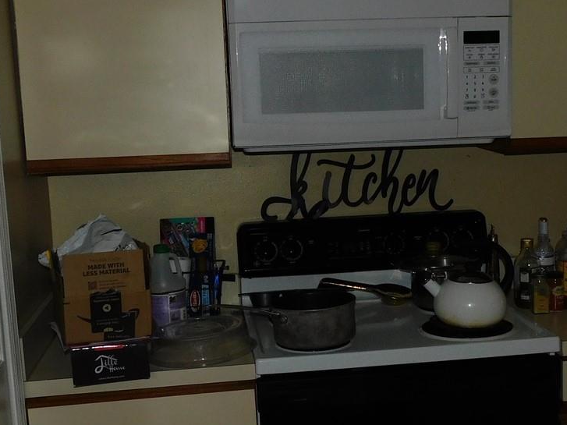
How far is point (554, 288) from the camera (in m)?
2.49
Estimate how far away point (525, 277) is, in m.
2.48
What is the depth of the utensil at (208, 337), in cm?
219.4
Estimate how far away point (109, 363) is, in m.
1.99
